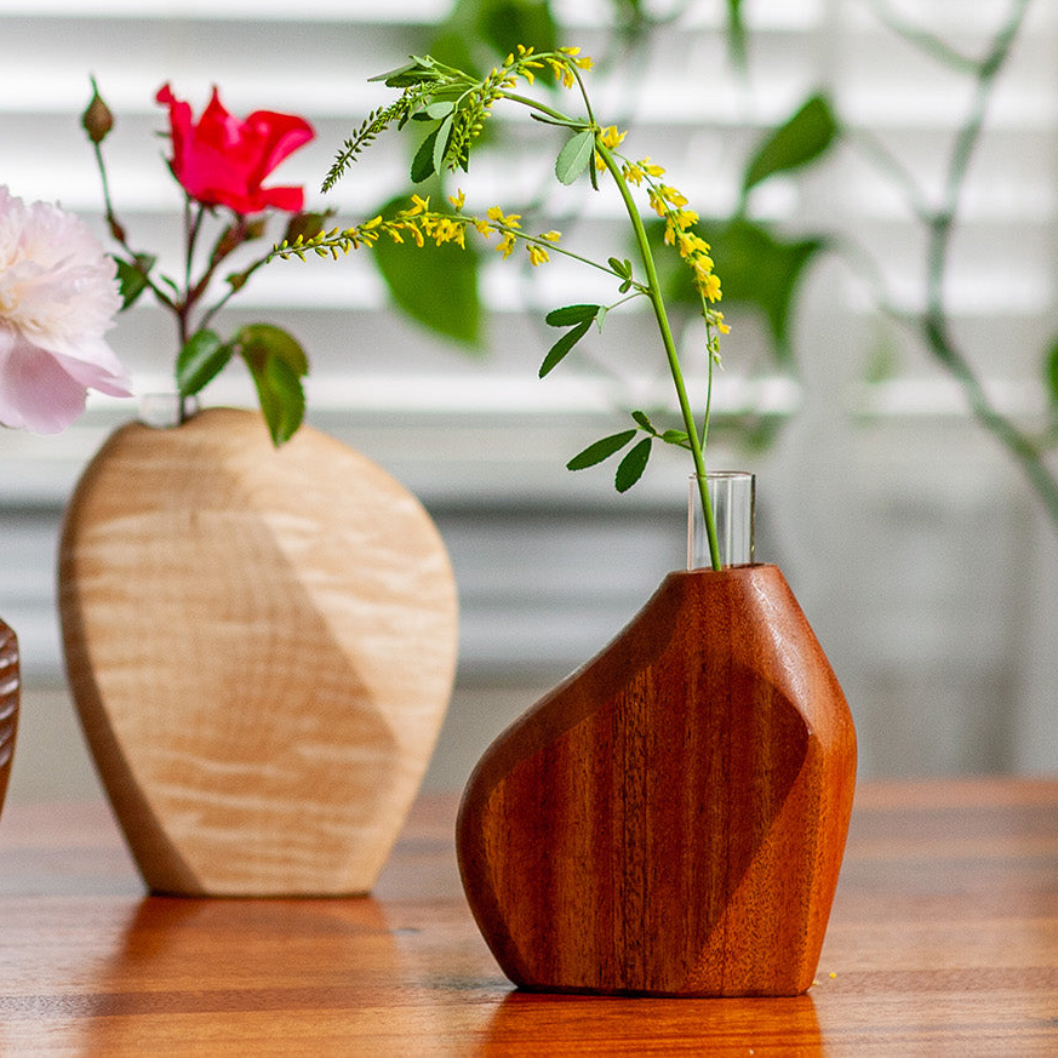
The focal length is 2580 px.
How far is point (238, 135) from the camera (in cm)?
94.5
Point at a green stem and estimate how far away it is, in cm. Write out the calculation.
Location: (669, 352)
Edges: (599, 142), (721, 568)
Size in the image = sqrt((721 - 599)**2 + (568 - 142)**2) = 443 px
Real size ~ 12.9 cm
Depth = focal length * real size / size in the image = 2580 * 12.9 / 443 = 75.1 cm
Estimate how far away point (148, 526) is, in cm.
95.6
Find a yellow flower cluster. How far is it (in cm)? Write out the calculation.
Location: (425, 233)
Edges: (279, 244), (555, 233)
Size in the image = sqrt((555 - 279)**2 + (244 - 233)**2) = 276 px
Real size ~ 8.3 cm
Depth = focal length * real size / size in the image = 2580 * 8.3 / 276 = 77.6 cm
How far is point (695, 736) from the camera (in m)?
0.743
